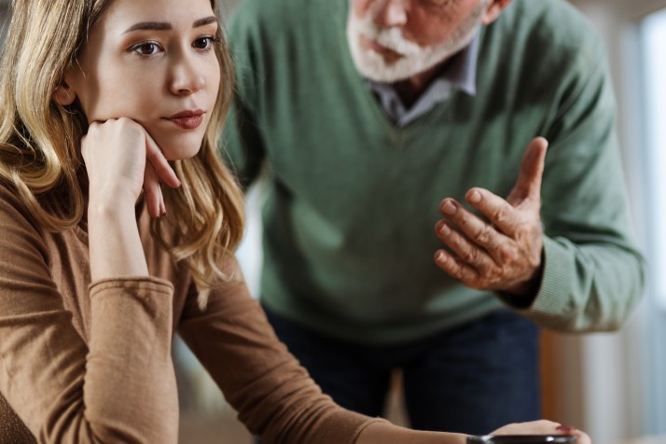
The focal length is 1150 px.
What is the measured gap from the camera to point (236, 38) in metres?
1.83

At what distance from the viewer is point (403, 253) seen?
5.84ft

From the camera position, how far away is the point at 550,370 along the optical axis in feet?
17.6

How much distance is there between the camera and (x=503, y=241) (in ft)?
4.48

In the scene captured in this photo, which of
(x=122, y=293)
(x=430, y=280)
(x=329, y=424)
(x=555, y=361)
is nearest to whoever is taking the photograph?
(x=122, y=293)

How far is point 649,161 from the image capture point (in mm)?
5075

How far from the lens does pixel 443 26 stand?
1.64 metres

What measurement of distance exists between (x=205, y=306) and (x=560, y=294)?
48 cm

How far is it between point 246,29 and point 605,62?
565mm

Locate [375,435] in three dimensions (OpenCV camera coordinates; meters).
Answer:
(0.04, 0.22, 1.18)

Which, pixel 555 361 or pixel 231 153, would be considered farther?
pixel 555 361

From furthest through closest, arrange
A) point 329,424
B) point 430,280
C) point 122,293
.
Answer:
point 430,280, point 329,424, point 122,293

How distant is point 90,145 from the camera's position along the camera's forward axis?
1177mm

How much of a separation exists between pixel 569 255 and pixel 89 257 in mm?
642

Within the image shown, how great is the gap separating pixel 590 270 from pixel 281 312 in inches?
21.0

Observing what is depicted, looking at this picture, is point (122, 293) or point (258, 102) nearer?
point (122, 293)

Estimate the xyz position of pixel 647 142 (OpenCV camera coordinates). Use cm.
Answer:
(139, -35, 509)

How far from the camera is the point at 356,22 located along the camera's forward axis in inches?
65.6

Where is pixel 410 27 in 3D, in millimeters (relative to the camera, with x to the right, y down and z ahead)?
(110, -276, 1624)

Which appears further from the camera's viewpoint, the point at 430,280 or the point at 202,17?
the point at 430,280

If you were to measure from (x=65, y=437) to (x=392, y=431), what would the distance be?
0.35 m

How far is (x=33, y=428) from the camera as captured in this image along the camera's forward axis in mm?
998

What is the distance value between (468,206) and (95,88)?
787mm
